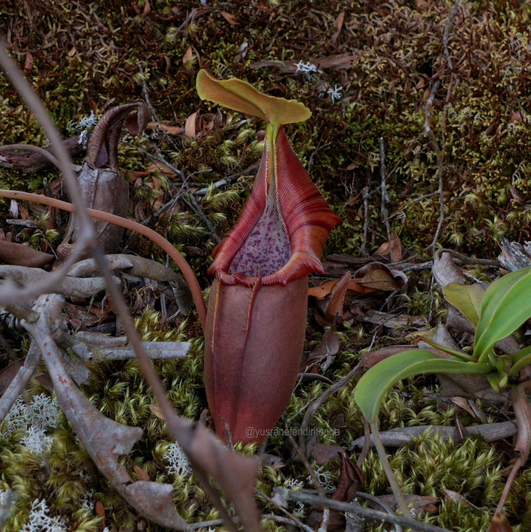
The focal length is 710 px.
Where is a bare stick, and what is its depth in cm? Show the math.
Position in the image: (440, 160)
Edges: (433, 84), (433, 251)
Size in pixels = 251 - 84 = 167 px
Actual size ≈ 10.0 cm
Depth = focal length · actual size / size in pixels = 710 · 10.0 / 167 = 42.5 cm
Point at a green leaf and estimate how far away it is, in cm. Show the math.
Position in the image: (404, 370)
Edges: (354, 391), (489, 364)
Size in pixels = √((489 - 354)² + (391 - 364)²) = 138 px
Actual size ≈ 5.8 cm
Depth = focal length · actual size / size in pixels = 710 · 5.8 / 138 = 29.8 cm
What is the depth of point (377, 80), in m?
0.451
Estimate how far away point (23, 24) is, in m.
0.423
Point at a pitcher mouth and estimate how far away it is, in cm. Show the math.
Position in the image: (275, 223)
Edges: (251, 285), (282, 126)
Size in pixels = √((282 - 251)² + (285 - 126)²) = 162 px
Actual size ≈ 7.9 cm
Depth = focal length · actual size / size in pixels = 710 · 7.9 / 162 = 34.6 cm
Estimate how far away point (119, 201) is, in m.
0.379
